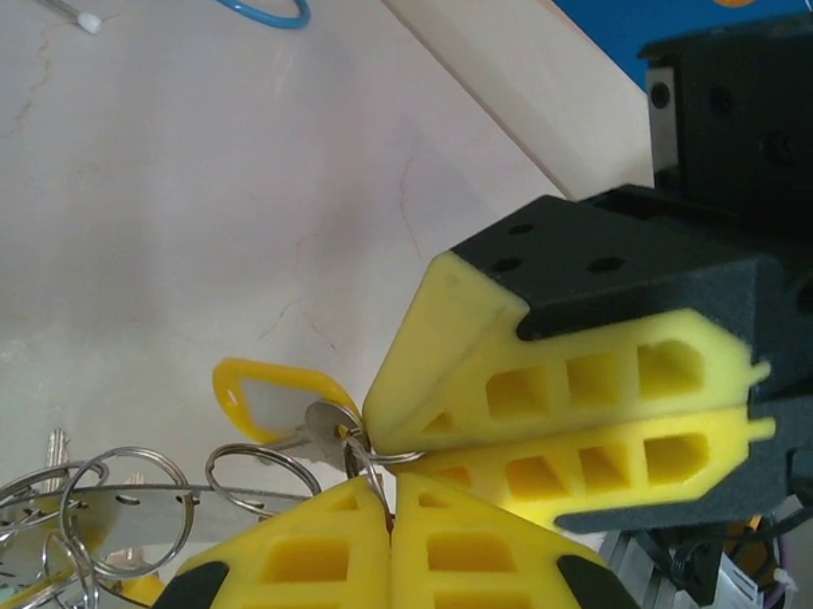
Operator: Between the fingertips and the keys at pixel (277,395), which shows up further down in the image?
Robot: The fingertips.
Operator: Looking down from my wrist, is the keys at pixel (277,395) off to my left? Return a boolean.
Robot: True
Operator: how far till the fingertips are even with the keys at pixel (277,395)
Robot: Roughly 0.025 meters.
